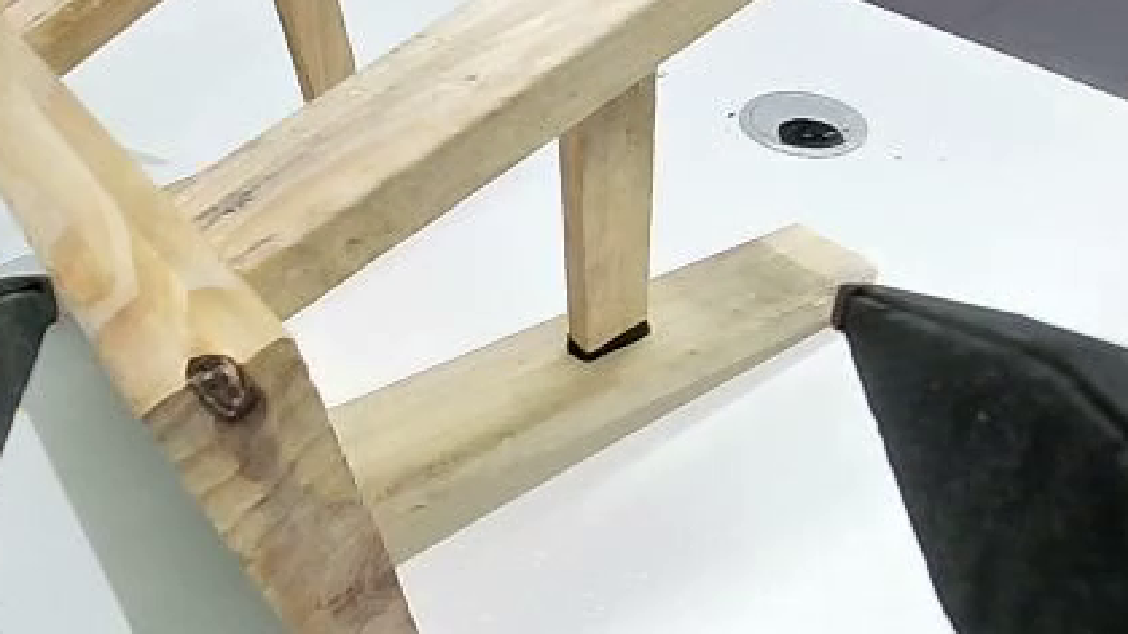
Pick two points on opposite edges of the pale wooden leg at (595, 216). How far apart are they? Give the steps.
Physical span ≈ 2.2 cm
Edges: (565, 216), (648, 216)
Span in the image = 648 − 565 = 83 px
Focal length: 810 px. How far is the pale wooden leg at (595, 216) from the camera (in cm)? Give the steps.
Distance from the camera = focal length × physical span / span in the image = 810 × 2.2 / 83 = 21.5 cm
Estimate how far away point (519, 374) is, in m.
0.24
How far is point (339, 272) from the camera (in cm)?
13.6
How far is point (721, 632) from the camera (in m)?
0.20
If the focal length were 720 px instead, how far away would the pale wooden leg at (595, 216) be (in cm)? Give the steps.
Distance from the camera = focal length × physical span / span in the image = 720 × 2.2 / 83 = 19.1 cm
